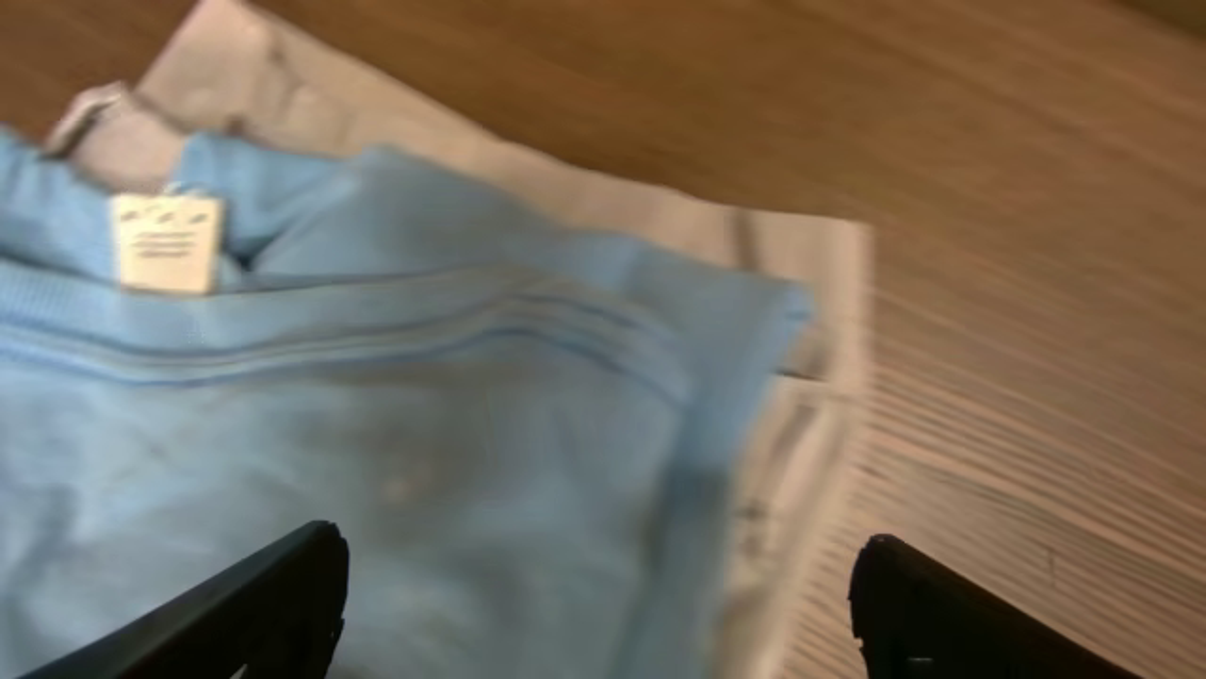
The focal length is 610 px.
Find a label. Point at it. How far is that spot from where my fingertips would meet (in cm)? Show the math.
Where the fingertips would meet: pixel (599, 558), depth ≈ 9.5 cm
Label: pixel (164, 225), depth ≈ 15.0 cm
Forward = object depth - fingertip depth = 15.0 - 9.5 = 5.5 cm
Right of the fingertips ≈ -10.8 cm
Down from the fingertips ≈ -6.2 cm
Distance = √(forward² + right² + down²) = √(5.5² + (-10.8)² + (-6.2)²) = 13.6 cm
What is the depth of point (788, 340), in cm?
15.6
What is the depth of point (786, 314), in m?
0.154
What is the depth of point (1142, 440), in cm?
19.9
